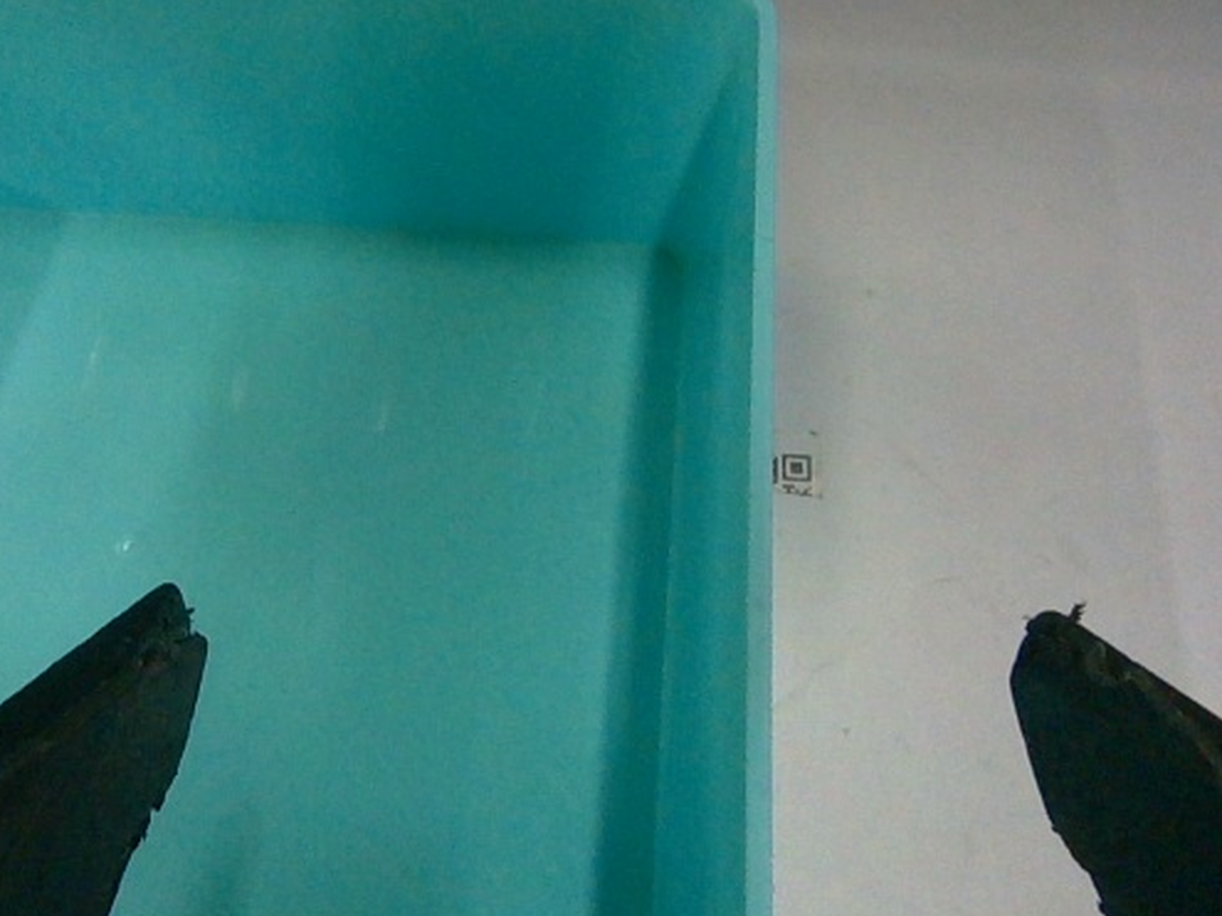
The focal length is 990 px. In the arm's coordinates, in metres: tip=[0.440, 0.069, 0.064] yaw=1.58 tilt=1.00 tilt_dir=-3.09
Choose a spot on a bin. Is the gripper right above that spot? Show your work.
Bin: at (761, 527)
Spot straight below the gripper: (594, 781)
Gap right in the image ≈ 0.027 m
Gap up in the image ≈ 0.030 m
Image right, in the arm's axes = (cos(yaw), sin(yaw)) = (cos(1.58), sin(1.58)) = (-0.009, 1.000)
Image up, in the arm's axes = (-sin(yaw), cos(yaw)) = (-1.000, -0.009)
Move = gap right × image right + gap up × image up = 0.027 × (-0.009, 1.000) + 0.030 × (-1.000, -0.009) = (-0.030, 0.027) m
New position = tip + move = (0.440, 0.069) + (-0.030, 0.027) = (0.410, 0.096) m
Distance to move = √((-0.030)² + 0.027²) = 0.040 m
Lined up (within 0.02 m)? 0.040 ≥ 0.02, so no
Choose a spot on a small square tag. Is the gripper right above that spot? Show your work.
Small square tag: at (793, 472)
Spot straight below the gripper: (594, 781)
Gap right in the image ≈ 0.055 m
Gap up in the image ≈ 0.080 m
Image right, in the arm's axes = (cos(yaw), sin(yaw)) = (cos(1.58), sin(1.58)) = (-0.009, 1.000)
Image up, in the arm's axes = (-sin(yaw), cos(yaw)) = (-1.000, -0.009)
Move = gap right × image right + gap up × image up = 0.055 × (-0.009, 1.000) + 0.080 × (-1.000, -0.009) = (-0.080, 0.054) m
New position = tip + move = (0.440, 0.069) + (-0.080, 0.054) = (0.360, 0.123) m
Distance to move = √((-0.080)² + 0.054²) = 0.097 m
Lined up (within 0.02 m)? 0.097 ≥ 0.02, so no
